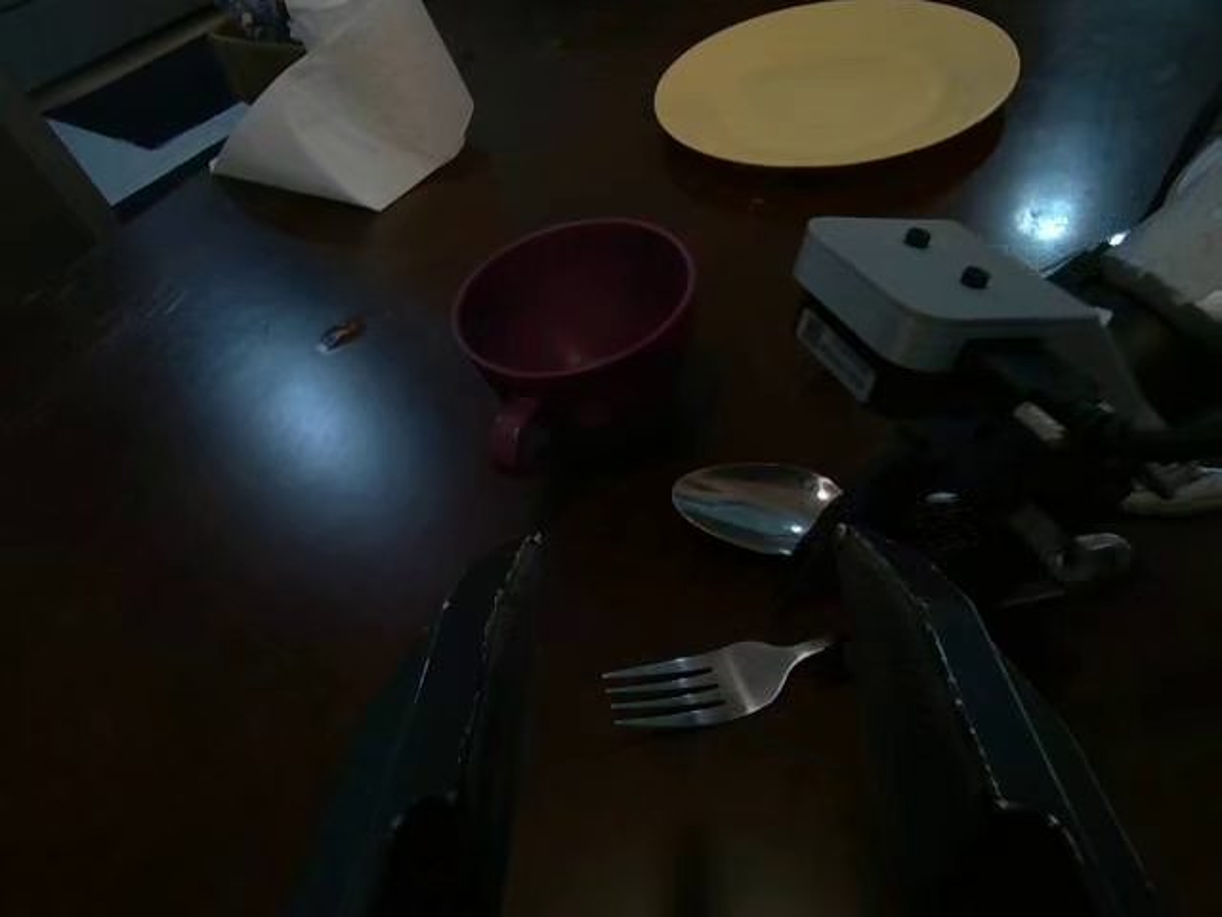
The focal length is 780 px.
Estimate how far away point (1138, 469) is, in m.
0.154
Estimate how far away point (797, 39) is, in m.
0.515
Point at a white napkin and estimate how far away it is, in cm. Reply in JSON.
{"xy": [371, 109], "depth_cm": 47.8}
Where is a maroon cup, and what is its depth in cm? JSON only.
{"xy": [569, 319], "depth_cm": 32.8}
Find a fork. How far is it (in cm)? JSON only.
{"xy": [711, 688], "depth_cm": 23.3}
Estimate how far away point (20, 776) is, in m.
0.264
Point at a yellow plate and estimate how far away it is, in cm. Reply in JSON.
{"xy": [846, 81], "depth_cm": 47.6}
